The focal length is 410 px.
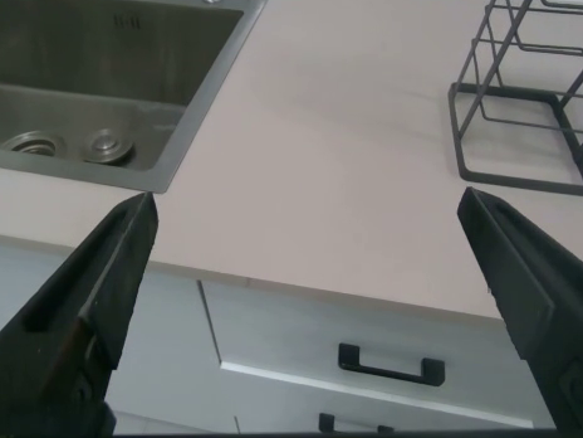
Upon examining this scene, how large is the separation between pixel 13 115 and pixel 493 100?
77.0cm

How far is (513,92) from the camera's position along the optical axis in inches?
18.66

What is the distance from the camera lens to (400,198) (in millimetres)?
372

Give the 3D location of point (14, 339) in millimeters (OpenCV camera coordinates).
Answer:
(-51, 22, 73)

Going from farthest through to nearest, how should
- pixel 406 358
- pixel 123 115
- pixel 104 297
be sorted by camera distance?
pixel 123 115, pixel 406 358, pixel 104 297

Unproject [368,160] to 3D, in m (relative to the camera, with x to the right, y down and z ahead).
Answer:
(0.074, -0.057, 0.400)

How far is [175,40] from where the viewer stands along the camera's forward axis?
2.095ft

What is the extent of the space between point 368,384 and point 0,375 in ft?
1.58

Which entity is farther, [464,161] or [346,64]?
[346,64]

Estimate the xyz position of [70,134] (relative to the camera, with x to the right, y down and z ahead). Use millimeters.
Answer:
(-381, -146, 694)

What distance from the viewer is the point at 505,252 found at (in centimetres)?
10.4

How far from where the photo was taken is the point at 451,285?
0.32 metres

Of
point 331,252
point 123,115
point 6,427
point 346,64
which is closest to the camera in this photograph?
point 6,427

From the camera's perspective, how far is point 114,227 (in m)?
0.11

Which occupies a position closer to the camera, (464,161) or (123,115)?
(464,161)

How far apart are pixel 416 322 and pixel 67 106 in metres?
0.71

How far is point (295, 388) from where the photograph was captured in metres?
0.53

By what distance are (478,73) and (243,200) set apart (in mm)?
342

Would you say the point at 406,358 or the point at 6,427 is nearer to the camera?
the point at 6,427

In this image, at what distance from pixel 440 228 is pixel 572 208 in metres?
0.13

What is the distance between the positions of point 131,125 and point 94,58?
12.4 centimetres

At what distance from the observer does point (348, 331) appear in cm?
38.2

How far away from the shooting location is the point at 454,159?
0.41m
